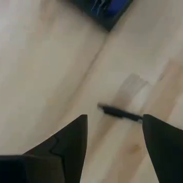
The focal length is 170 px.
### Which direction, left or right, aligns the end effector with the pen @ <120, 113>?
Right

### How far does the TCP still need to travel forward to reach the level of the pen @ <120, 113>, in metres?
0.142 metres

